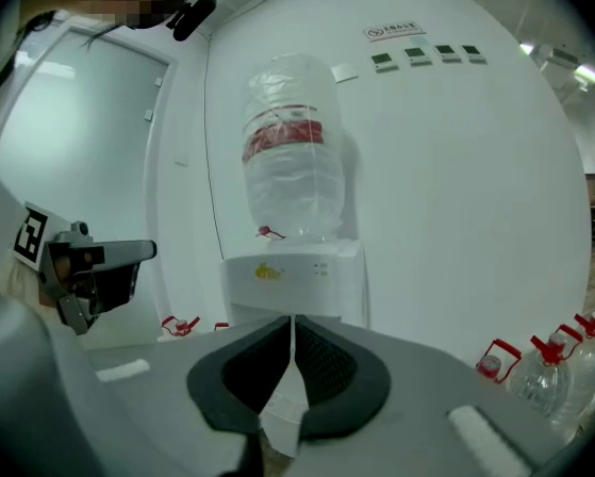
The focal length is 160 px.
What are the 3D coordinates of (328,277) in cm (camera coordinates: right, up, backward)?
(4.6, -5.8, -23.7)

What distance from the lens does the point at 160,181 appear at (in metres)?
0.711

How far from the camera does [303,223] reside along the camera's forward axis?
0.332 meters

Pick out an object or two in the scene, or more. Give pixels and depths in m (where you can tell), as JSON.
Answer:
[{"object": "clear bottle", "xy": [293, 155]}, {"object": "dispenser", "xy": [288, 279], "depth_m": 0.264}]

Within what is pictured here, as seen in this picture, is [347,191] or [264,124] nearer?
[264,124]

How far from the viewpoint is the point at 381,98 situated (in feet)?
1.319

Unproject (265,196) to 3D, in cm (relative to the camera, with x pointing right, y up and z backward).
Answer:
(-7.0, 9.3, -34.3)

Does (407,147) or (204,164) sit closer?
(407,147)

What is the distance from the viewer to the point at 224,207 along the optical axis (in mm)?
721

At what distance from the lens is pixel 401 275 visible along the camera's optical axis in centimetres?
42.5

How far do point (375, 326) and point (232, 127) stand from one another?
3.444 feet

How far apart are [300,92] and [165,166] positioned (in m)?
0.905

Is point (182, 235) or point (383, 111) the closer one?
point (383, 111)

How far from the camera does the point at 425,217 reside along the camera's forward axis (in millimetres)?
393

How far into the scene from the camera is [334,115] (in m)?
0.346

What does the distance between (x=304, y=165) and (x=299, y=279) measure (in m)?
0.218

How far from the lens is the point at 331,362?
69 millimetres

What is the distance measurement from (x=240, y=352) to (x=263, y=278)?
0.230 metres
